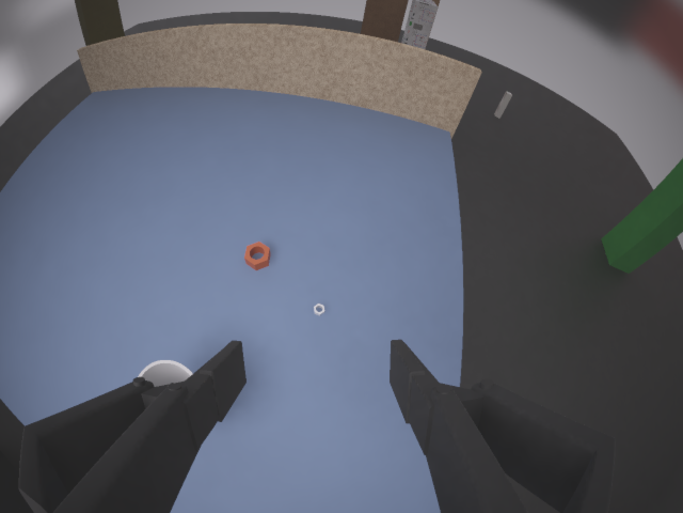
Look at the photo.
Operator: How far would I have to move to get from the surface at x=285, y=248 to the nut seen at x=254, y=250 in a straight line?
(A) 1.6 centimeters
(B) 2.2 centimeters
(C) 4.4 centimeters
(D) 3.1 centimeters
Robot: (C)
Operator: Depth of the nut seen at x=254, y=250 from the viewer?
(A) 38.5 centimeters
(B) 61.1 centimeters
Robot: (A)
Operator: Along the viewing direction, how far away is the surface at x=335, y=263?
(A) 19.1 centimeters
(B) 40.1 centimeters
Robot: (B)
